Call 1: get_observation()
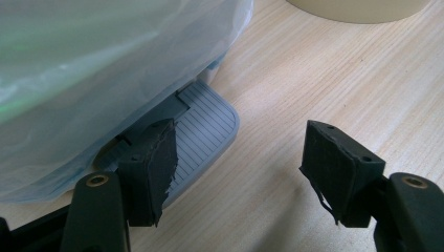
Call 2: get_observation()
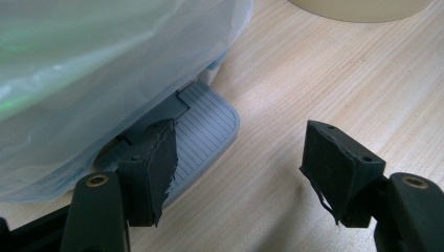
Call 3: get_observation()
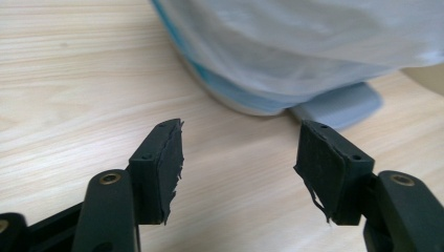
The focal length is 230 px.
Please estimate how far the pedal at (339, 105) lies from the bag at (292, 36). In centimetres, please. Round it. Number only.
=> 8
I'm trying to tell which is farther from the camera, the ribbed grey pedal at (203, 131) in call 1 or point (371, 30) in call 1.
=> point (371, 30) in call 1
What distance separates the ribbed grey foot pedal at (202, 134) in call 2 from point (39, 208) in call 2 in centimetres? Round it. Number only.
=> 8
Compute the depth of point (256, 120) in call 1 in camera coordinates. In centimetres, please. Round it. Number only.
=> 14
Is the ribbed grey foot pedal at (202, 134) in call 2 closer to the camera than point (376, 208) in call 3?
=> no
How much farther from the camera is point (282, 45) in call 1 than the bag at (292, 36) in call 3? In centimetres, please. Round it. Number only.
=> 6
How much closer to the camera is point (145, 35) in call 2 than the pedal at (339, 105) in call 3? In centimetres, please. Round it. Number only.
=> 9
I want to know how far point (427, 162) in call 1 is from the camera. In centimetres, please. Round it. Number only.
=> 12
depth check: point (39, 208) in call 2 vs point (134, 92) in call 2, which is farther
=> point (39, 208) in call 2
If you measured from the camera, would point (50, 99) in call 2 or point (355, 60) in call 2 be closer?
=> point (50, 99) in call 2
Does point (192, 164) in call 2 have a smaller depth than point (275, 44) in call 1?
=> yes
